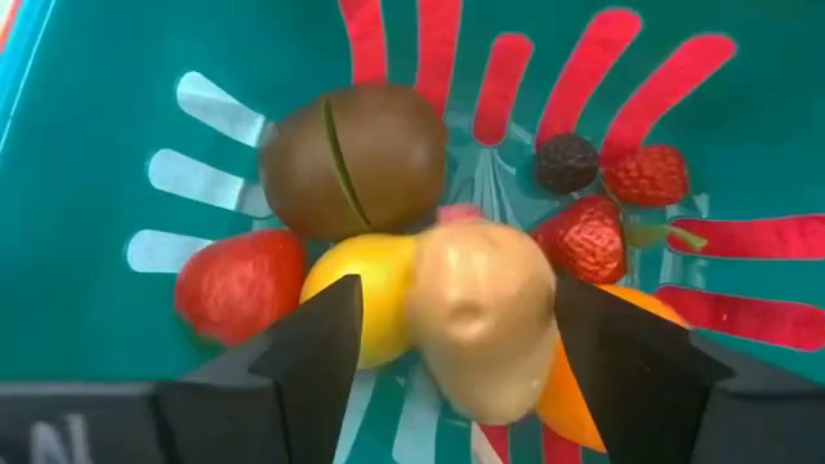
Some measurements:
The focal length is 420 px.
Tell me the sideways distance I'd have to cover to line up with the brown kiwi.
Left by 2.8 cm

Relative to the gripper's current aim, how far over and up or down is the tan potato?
Right by 0.7 cm, then down by 0.1 cm

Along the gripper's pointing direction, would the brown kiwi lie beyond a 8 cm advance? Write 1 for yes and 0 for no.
0

